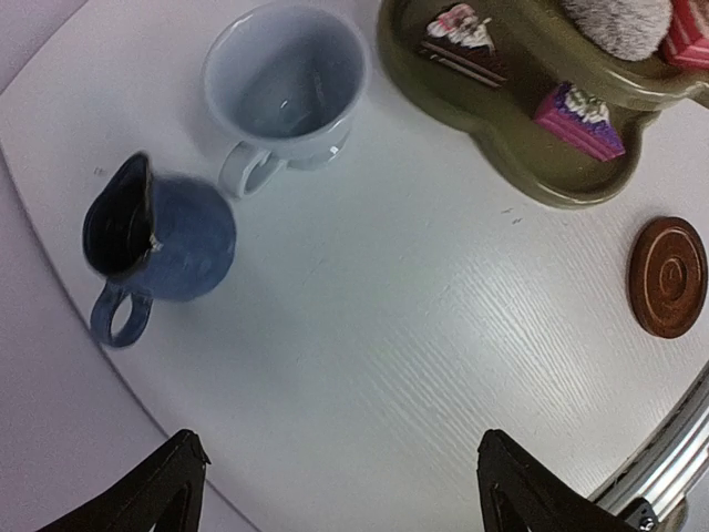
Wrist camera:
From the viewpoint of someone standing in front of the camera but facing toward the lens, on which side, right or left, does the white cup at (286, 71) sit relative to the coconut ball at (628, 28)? Right
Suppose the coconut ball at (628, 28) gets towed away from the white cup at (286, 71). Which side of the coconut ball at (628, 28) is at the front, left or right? Right
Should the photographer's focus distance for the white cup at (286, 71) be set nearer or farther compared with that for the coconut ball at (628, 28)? Farther
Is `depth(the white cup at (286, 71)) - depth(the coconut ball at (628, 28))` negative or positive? Positive
